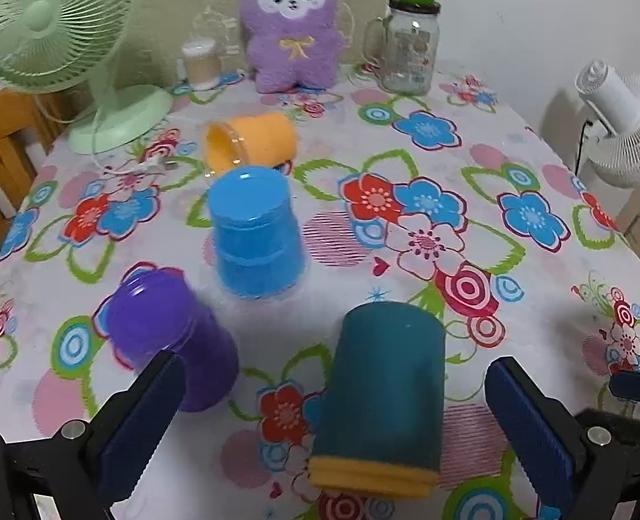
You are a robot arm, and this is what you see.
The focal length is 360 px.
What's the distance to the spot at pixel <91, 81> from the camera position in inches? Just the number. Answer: 15.0
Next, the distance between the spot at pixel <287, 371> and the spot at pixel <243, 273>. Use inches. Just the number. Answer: 2.8
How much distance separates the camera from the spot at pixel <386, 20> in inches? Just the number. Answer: 16.0
